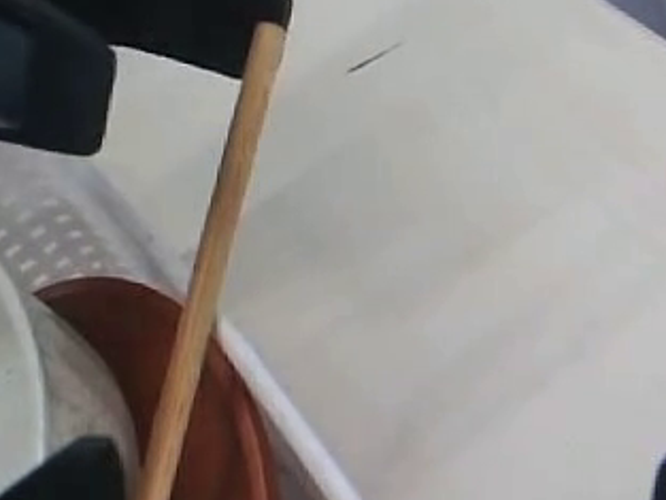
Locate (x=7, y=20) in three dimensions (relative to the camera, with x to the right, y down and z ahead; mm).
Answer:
(-52, -37, 170)

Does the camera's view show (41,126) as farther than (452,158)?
No

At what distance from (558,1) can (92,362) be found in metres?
0.228

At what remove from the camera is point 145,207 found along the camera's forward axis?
0.383 metres

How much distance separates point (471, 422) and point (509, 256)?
0.057m

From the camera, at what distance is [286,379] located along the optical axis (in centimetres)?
32.4

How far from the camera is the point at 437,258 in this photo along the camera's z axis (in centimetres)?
33.3

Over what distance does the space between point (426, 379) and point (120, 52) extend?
212 mm

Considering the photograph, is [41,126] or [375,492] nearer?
[41,126]

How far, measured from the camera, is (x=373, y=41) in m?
0.399

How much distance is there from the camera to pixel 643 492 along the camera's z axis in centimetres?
27.2

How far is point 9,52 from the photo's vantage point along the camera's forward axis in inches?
6.79

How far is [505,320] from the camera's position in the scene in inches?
12.32

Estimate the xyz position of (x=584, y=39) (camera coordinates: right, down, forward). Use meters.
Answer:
(0.088, -0.074, 0.367)

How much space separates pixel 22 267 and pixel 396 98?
0.143 meters

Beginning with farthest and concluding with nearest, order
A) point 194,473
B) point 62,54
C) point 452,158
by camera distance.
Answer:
point 452,158
point 194,473
point 62,54

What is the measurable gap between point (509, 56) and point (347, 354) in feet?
0.419

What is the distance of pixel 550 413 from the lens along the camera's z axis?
0.957ft

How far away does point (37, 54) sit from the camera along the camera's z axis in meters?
0.172

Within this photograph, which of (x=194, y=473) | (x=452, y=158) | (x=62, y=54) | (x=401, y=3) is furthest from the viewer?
(x=401, y=3)

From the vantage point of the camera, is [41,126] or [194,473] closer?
[41,126]

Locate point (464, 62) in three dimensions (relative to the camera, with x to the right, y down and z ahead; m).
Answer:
(0.048, -0.068, 0.378)

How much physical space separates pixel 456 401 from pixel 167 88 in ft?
0.616
